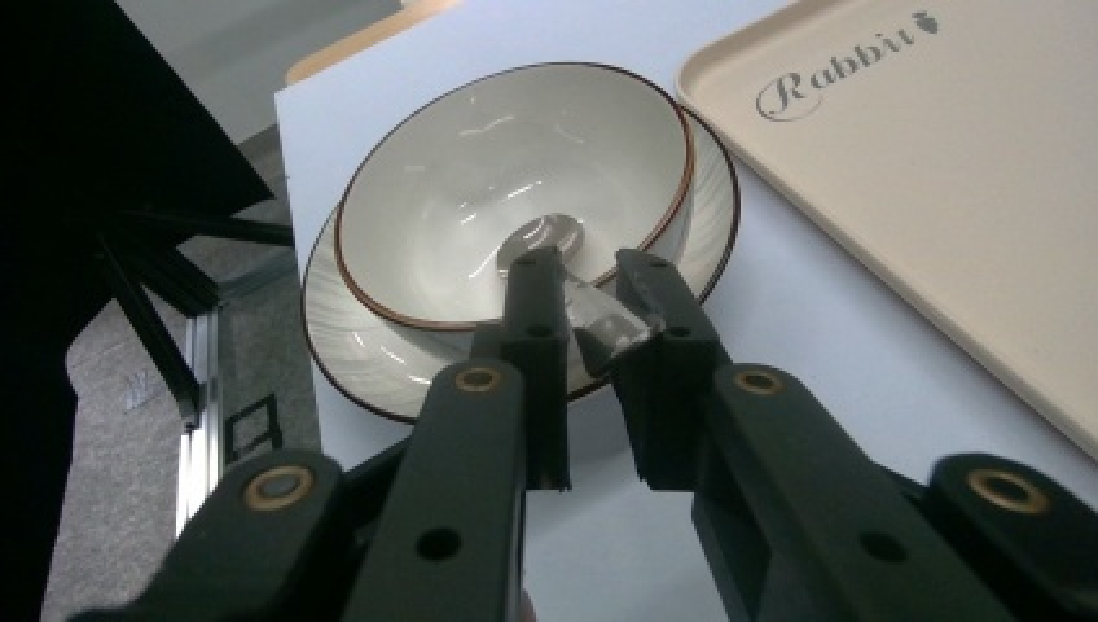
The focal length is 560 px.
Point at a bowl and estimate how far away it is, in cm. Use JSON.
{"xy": [558, 136], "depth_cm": 21.5}
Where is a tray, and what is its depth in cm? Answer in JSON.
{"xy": [905, 110], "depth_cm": 24.4}
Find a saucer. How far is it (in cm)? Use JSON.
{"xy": [379, 356], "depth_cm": 21.1}
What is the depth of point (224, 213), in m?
1.351
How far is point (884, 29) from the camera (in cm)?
28.0
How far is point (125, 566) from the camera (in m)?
1.049
